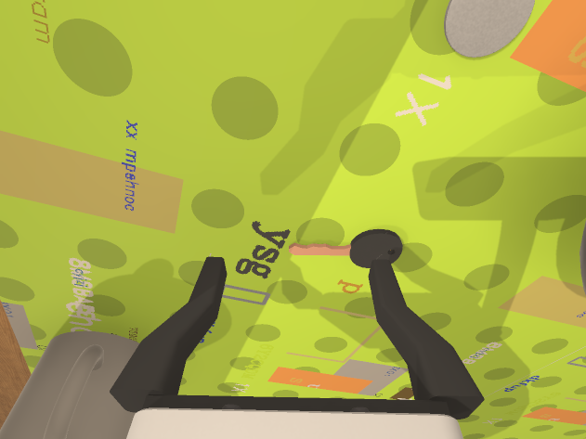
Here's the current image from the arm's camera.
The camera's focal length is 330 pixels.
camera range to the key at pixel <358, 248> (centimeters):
16.7
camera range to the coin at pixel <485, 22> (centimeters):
10.0
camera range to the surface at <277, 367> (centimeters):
26.7
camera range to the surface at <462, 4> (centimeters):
9.7
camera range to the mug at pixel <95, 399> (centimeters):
20.3
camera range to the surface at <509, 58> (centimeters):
10.9
